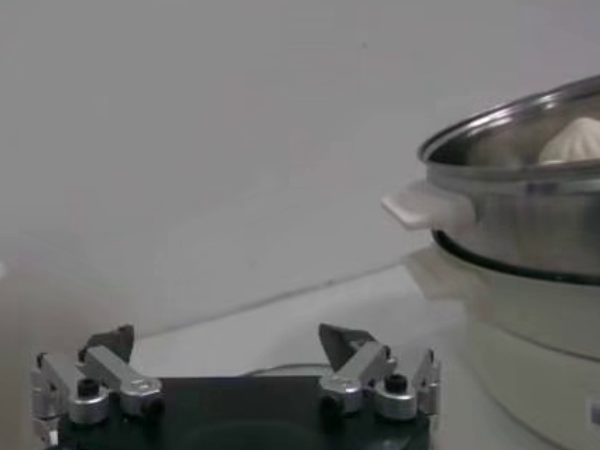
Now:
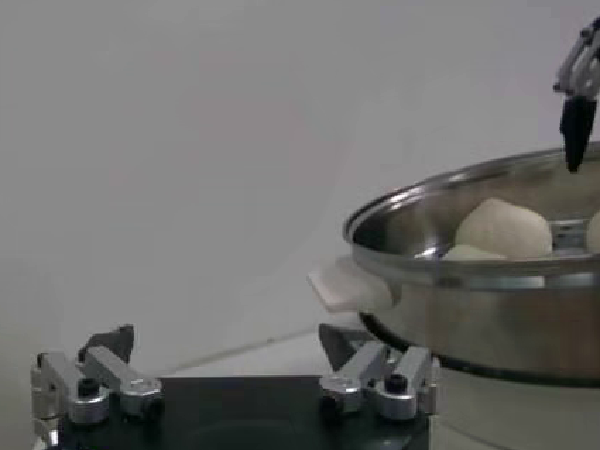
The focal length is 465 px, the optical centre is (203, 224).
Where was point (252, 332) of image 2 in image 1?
[313, 273]
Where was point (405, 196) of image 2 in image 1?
[486, 121]
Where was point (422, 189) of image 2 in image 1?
[505, 113]
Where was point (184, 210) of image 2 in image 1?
[244, 152]
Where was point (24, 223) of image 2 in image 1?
[89, 170]
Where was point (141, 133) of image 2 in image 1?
[200, 75]
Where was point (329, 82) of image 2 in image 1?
[395, 11]
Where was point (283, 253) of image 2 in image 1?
[345, 193]
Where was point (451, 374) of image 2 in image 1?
[539, 286]
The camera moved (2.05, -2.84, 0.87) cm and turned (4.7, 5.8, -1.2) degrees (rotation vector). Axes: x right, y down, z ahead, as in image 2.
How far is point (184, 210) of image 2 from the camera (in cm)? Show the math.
Same point in image 1: (244, 152)
Lens distortion: small
Without the rotation = (244, 152) rotated by (-4.7, -5.8, 1.2) degrees = (198, 191)
Disparity in y = 191 - 210 = -19 px
Pixels from centre = 191 - 224 = -33 px
Depth = (focal length × move down - pixels from centre × move ahead) / disparity = (465 × (-2.84) - (-33) × 0.87) / (-19) = (-1320.6 - (-28.71)) / (-19) = -1291.89 / (-19) = 68.0 cm
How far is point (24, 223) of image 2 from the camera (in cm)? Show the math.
Same point in image 1: (89, 170)
Lens distortion: small
Without the rotation = (89, 170) rotated by (-4.7, -5.8, 1.2) degrees = (39, 204)
Disparity in y = 204 - 223 = -19 px
Pixels from centre = 204 - 224 = -20 px
Depth = (focal length × move down - pixels from centre × move ahead) / disparity = (465 × (-2.84) - (-20) × 0.87) / (-19) = (-1320.6 - (-17.4)) / (-19) = -1303.2 / (-19) = 68.6 cm
